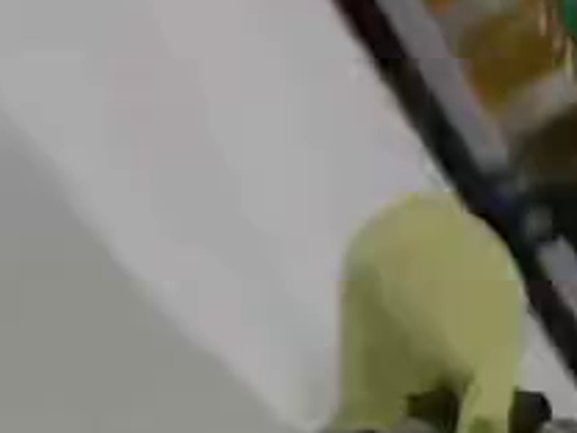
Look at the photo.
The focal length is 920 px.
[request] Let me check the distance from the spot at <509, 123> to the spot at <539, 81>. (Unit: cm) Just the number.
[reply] 6.5
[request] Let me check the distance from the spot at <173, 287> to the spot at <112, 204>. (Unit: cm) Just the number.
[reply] 3.5
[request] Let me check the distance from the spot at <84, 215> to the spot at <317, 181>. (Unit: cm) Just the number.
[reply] 17.3
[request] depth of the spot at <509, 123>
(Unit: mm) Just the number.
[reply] 1128
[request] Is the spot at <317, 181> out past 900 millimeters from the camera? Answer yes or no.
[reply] no
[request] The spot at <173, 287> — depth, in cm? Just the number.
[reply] 31.9
